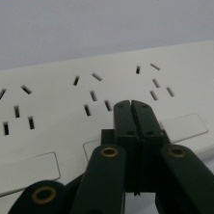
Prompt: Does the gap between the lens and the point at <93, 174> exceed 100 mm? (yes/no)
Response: No.

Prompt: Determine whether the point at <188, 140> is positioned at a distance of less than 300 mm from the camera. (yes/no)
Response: Yes.

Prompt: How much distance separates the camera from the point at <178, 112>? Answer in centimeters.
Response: Roughly 12.9 cm from the viewpoint.

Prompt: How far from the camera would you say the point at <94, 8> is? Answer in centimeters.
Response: Maybe 22.8 cm.

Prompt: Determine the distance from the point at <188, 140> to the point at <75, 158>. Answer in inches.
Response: Just about 2.5 in.

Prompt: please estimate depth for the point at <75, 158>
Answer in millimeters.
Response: It's 104 mm away.

